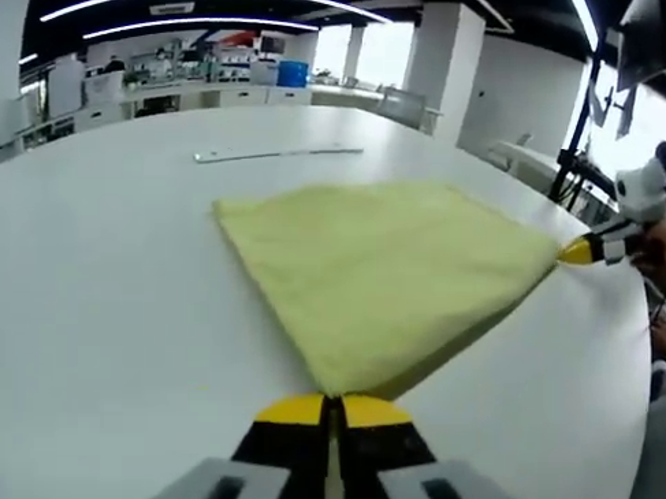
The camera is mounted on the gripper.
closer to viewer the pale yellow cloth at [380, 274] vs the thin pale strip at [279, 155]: pale yellow cloth
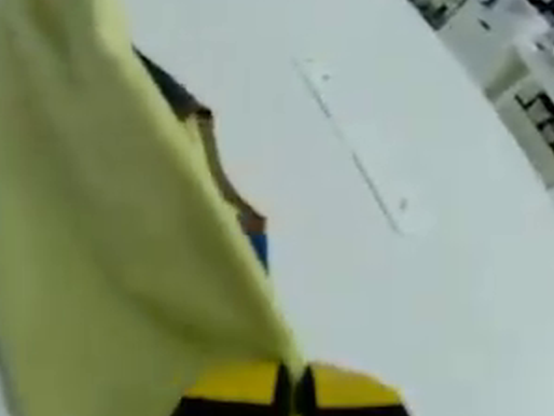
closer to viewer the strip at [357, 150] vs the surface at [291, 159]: surface at [291, 159]
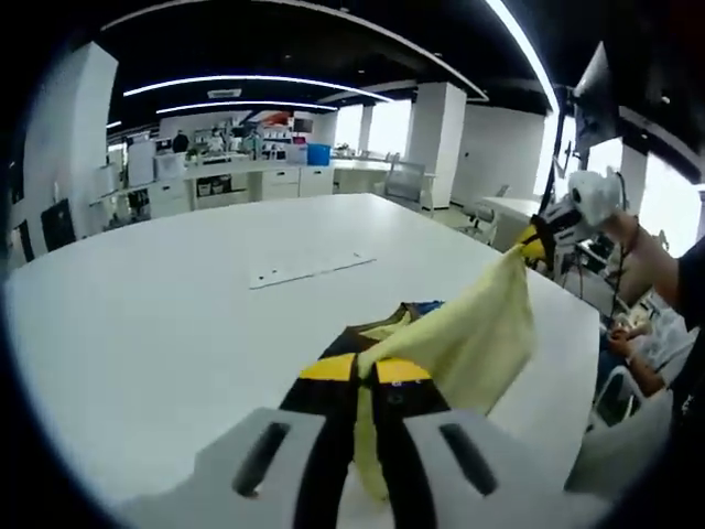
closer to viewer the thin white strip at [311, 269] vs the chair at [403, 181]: thin white strip
